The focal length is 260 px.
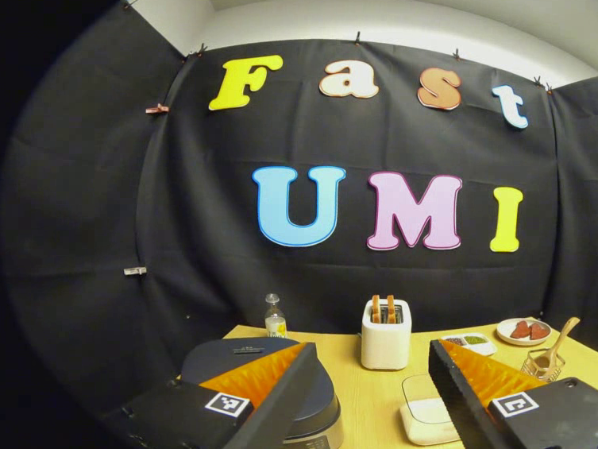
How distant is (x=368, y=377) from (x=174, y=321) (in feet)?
2.704

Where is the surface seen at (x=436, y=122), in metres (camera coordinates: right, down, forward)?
(0.494, -0.453, 0.793)

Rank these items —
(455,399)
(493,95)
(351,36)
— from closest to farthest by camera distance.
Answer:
1. (455,399)
2. (493,95)
3. (351,36)

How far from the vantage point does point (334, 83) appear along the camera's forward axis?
874 millimetres

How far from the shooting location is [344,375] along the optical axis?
21.37 inches

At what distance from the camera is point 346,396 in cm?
45.2

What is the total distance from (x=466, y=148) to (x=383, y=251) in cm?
55.8

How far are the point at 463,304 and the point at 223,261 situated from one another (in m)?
0.922

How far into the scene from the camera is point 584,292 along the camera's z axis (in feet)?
1.463

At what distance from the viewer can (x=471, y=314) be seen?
2.441ft

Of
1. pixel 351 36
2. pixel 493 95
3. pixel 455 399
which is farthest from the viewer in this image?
pixel 351 36

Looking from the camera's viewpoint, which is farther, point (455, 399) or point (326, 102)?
point (326, 102)

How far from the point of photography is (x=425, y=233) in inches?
31.80

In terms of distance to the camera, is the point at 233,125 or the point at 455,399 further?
the point at 233,125

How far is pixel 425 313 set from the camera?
785 millimetres

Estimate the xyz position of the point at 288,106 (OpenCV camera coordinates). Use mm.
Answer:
(-71, -518, 911)

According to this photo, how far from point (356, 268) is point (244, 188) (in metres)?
0.526

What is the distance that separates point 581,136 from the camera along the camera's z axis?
1.654 feet

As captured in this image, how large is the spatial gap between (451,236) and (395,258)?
23.0 cm

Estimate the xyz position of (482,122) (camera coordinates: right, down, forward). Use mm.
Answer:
(705, -491, 754)

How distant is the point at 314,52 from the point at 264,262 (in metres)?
1.027

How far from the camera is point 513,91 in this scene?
71.4 cm
